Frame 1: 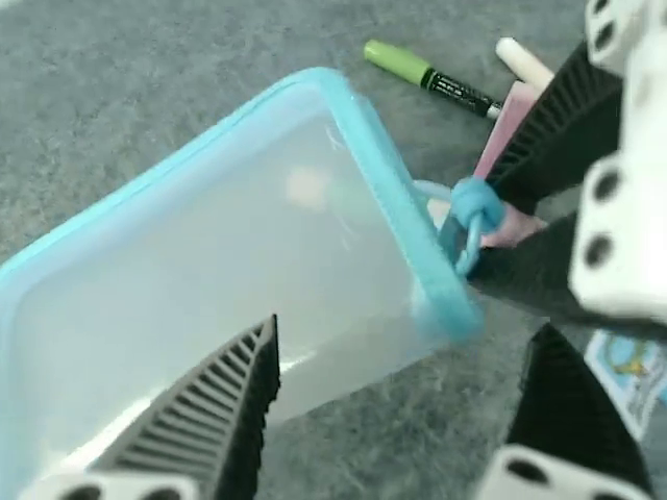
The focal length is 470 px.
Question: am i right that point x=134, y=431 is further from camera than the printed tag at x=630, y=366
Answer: no

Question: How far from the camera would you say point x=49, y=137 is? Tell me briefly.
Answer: Its depth is about 0.265 m.

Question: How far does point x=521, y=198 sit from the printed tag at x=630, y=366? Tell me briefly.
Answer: About 0.089 m apart.

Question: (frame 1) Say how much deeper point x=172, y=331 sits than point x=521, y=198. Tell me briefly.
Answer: Depth difference is 0.068 m.

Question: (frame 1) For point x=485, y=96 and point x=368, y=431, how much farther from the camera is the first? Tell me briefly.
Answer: Depth difference is 0.038 m.

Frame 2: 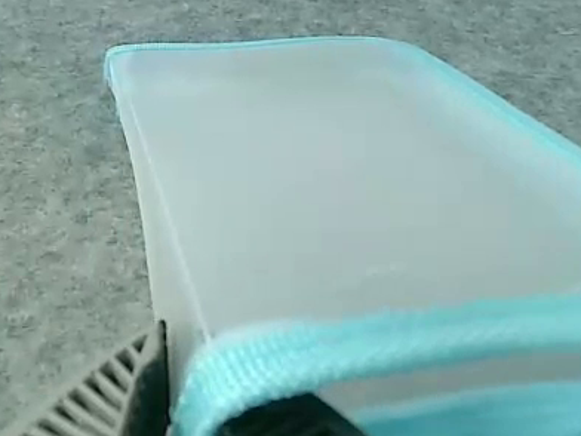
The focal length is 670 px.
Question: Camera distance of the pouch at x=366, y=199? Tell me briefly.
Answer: Roughly 0.218 m.

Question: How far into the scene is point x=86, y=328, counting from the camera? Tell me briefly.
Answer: Looks like 0.215 m.

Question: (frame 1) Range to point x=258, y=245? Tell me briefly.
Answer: It's roughly 0.210 m from the lens.

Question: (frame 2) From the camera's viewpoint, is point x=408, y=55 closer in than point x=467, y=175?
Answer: no

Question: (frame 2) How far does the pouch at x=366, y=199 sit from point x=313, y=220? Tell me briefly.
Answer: It comes to 0.020 m.

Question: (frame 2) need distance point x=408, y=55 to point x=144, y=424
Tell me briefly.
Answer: Close to 0.215 m.

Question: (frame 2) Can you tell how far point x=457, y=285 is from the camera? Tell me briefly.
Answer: Somewhere near 0.197 m.

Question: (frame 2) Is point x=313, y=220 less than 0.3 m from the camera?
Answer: yes

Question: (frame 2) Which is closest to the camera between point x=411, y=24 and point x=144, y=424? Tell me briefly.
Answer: Point x=144, y=424.

